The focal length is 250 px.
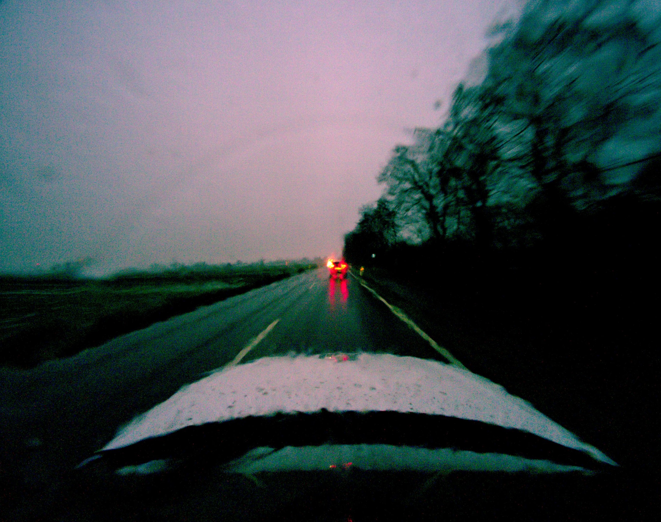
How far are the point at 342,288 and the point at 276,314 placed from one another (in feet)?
53.9

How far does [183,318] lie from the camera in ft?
26.2

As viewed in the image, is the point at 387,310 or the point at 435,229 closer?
the point at 387,310

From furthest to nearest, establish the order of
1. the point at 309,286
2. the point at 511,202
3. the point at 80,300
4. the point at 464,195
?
the point at 80,300 → the point at 309,286 → the point at 464,195 → the point at 511,202

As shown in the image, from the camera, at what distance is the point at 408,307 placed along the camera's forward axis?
8570 millimetres

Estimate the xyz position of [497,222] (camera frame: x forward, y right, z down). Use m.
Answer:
(8.23, 5.42, -1.21)

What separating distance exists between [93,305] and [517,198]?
30715mm

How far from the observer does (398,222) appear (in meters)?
28.2

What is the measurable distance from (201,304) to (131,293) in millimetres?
28116

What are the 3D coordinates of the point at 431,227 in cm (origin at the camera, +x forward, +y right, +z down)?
(2324, 905, -299)

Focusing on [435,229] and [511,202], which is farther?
[435,229]

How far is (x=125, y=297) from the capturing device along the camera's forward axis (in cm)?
2584

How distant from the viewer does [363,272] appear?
1076 inches

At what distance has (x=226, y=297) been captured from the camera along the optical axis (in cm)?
1255

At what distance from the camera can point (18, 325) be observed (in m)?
14.3

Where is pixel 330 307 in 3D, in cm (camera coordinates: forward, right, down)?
(806, -15, 155)

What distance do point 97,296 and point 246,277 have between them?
18.7m

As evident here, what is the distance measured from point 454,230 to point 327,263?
41.3ft

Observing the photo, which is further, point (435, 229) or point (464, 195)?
point (435, 229)

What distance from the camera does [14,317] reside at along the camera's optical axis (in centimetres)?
1710

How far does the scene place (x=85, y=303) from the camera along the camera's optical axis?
22.9m

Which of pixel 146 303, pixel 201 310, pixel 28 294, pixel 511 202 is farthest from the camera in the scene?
pixel 28 294

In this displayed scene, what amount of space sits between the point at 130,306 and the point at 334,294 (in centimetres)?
1667
